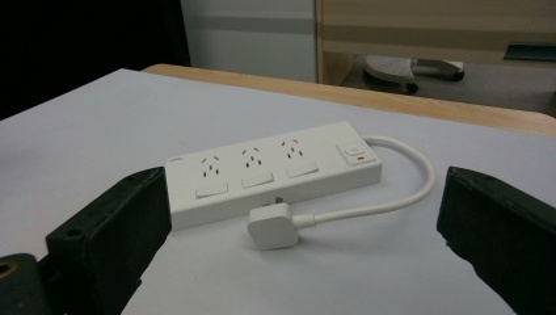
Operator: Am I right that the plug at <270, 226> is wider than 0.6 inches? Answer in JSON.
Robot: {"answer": true}
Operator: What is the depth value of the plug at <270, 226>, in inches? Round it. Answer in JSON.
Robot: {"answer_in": 9}
